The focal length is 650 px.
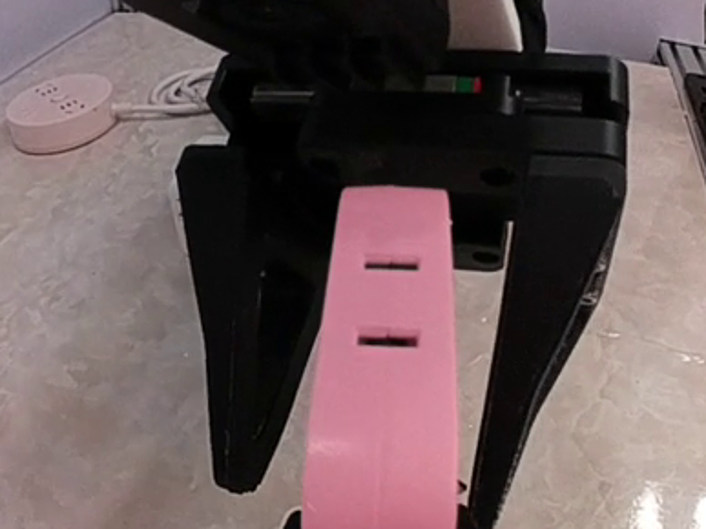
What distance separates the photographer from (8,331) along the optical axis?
1.136 feet

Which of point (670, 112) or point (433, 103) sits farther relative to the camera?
point (670, 112)

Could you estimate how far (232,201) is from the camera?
144 millimetres

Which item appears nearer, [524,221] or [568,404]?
[524,221]

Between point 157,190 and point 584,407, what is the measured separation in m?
0.325

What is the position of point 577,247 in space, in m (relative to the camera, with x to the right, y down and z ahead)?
(0.042, -0.003, 0.117)

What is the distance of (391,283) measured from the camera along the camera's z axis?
0.082 metres

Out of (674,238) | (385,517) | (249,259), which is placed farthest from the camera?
(674,238)

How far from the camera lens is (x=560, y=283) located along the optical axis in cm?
11.8

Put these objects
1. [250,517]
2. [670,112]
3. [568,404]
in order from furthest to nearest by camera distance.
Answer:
1. [670,112]
2. [568,404]
3. [250,517]

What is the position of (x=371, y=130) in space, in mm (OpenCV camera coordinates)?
(4, -28, 135)

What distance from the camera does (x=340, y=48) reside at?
3.62 inches

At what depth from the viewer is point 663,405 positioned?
0.298 meters

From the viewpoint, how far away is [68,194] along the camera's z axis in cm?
45.3

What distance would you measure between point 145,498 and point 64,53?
593mm

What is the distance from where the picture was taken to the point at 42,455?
0.282 meters

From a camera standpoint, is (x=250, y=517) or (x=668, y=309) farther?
(x=668, y=309)

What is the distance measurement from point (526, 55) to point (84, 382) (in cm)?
28.2

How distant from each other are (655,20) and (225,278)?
2.404ft

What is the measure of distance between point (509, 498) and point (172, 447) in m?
0.156

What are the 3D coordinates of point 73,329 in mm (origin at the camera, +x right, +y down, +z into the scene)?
(-160, 39, 348)

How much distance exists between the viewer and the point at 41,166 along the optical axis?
0.487m

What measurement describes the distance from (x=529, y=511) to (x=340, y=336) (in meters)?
0.223
